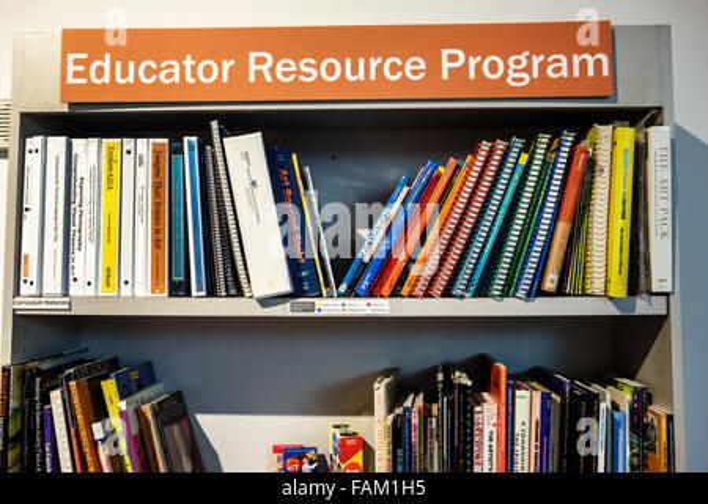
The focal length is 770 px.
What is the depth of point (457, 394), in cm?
132.8
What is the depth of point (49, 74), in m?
1.347
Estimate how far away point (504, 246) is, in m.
1.337
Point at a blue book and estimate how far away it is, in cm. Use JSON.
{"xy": [545, 219], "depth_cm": 132.7}
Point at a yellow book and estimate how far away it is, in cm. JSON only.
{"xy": [620, 211], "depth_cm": 129.5}
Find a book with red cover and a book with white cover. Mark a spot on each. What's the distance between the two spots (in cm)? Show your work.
Book with red cover: pixel (468, 221), depth ≈ 133.5 cm
Book with white cover: pixel (257, 216), depth ≈ 131.2 cm
Gap across the image ≈ 36.2 cm
Depth gap = 133.5 - 131.2 = 2.3 cm
Distance = √(gap across the image² + depth gap²) = √(36.2² + 2.3²) = 36.3 cm
